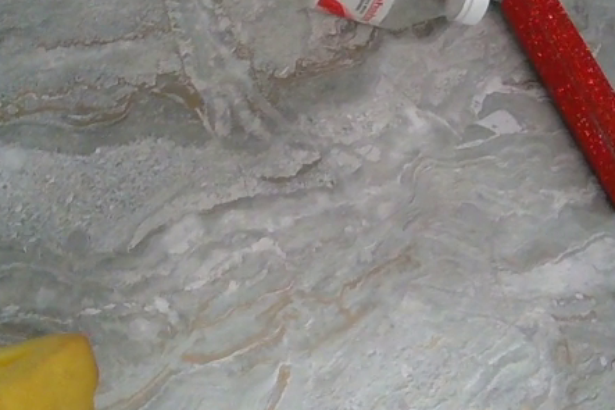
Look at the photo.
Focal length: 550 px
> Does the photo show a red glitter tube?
yes
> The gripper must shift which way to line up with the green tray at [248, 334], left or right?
not in view
